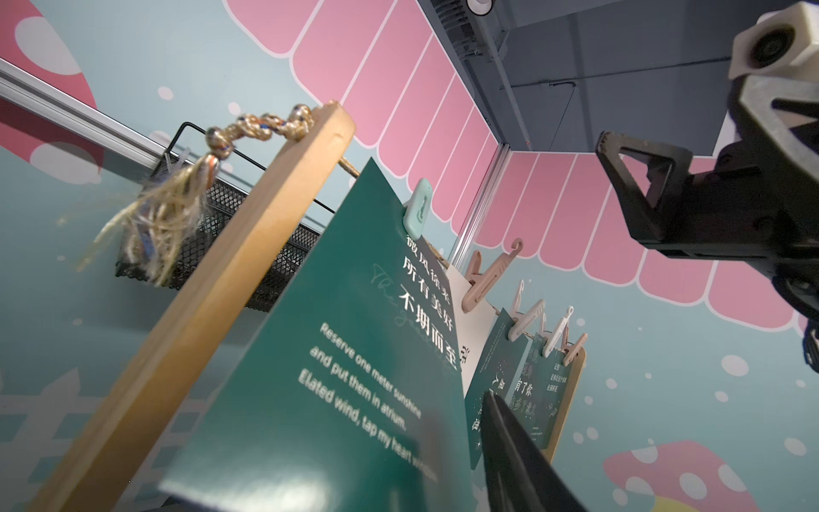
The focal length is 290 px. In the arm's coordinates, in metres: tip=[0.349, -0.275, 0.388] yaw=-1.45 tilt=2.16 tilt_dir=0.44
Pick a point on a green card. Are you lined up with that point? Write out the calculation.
Green card: pixel (334, 425)
Spot straight below the gripper: (404, 434)
Gap right in the image: about -0.020 m
Gap up in the image: about -0.022 m, ignoring height (the point only appears above the landing spot because of the viewpoint)
Image right, in the arm's axes = (cos(yaw), sin(yaw)) = (cos(-1.45), sin(-1.45)) = (0.121, -0.993)
Image up, in the arm's axes = (-sin(yaw), cos(yaw)) = (0.993, 0.121)
Move = gap right * image right + gap up * image up = -0.020 * (0.121, -0.993) + (-0.022) * (0.993, 0.121) = (-0.024, 0.017) m
New position = tip + move = (0.349, -0.275) + (-0.024, 0.017) = (0.325, -0.258) m
Distance to move = sqrt((-0.024)^2 + 0.017^2) = 0.029 m
Lined up (within 0.02 m)? 0.029 >= 0.02, so no
